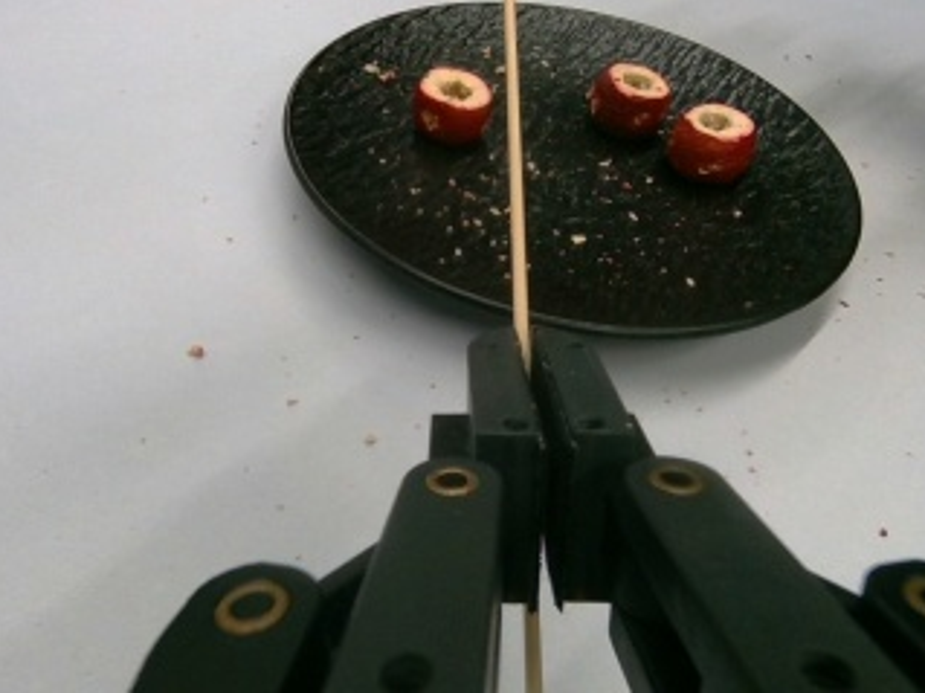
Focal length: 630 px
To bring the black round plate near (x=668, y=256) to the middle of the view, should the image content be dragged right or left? left
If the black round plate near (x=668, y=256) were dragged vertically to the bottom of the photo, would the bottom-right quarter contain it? yes
